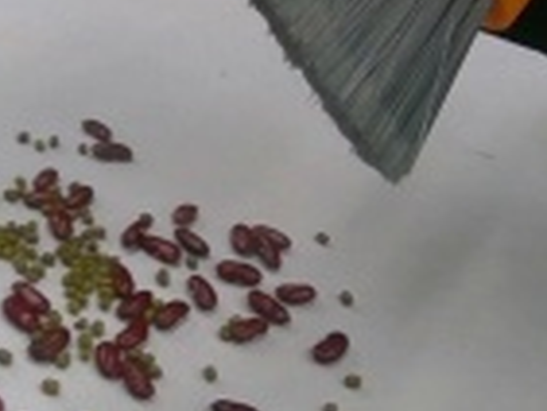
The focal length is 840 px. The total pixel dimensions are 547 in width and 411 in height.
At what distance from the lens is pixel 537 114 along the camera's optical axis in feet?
1.622

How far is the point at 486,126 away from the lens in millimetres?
467

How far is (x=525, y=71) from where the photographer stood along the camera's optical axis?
0.544 m

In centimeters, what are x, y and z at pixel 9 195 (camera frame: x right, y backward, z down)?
(-10.0, -30.9, -0.4)

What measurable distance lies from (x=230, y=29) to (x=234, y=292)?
8.96 inches

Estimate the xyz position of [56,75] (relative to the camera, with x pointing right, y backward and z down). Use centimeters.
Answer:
(-10.5, -39.4, -6.3)

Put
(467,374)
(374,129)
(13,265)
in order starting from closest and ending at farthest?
1. (374,129)
2. (13,265)
3. (467,374)

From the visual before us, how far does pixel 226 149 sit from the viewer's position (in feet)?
1.246

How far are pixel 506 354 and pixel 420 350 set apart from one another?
33mm

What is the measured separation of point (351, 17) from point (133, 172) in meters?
0.142

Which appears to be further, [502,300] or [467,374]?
[502,300]

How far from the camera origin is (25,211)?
306mm

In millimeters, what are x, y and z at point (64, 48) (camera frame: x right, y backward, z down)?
(-107, -418, -81)

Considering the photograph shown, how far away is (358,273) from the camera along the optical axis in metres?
0.334

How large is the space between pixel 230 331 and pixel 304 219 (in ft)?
0.276

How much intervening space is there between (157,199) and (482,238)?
0.140 metres

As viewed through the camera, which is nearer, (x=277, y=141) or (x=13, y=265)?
(x=13, y=265)

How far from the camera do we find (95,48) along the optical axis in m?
0.426

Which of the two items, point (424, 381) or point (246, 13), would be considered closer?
point (424, 381)

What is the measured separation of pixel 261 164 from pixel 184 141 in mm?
36

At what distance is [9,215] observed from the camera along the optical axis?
302 mm

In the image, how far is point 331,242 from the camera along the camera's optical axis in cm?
34.5

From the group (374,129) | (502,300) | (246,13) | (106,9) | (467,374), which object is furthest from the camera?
(246,13)
